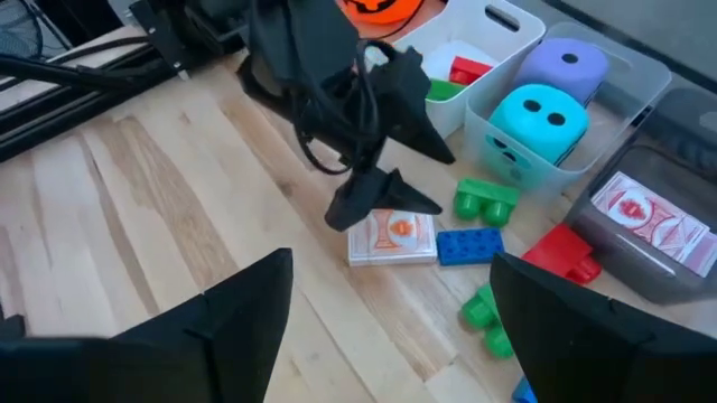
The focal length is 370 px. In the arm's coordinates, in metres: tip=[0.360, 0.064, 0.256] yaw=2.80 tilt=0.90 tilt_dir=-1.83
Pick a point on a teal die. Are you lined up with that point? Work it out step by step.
Teal die: at (539, 115)
Spot straight below the gripper: (398, 368)
Error right in the picture: about 0.153 m
Error up in the picture: about 0.223 m
Picture right, in the arm's axes = (cos(yaw), sin(yaw)) = (cos(2.80), sin(2.80)) = (-0.942, 0.335)
Picture up, in the arm's axes = (-sin(yaw), cos(yaw)) = (-0.335, -0.942)
Move = error right * picture right + error up * picture up = 0.153 * (-0.942, 0.335) + 0.223 * (-0.335, -0.942) = (-0.219, -0.159) m
Goal = tip + move = (0.360, 0.064) + (-0.219, -0.159) = (0.141, -0.095) m
Length of the move = sqrt((-0.219)^2 + (-0.159)^2) = 0.271 m
Lined up (within 0.02 m)? 0.271 >= 0.02, so no
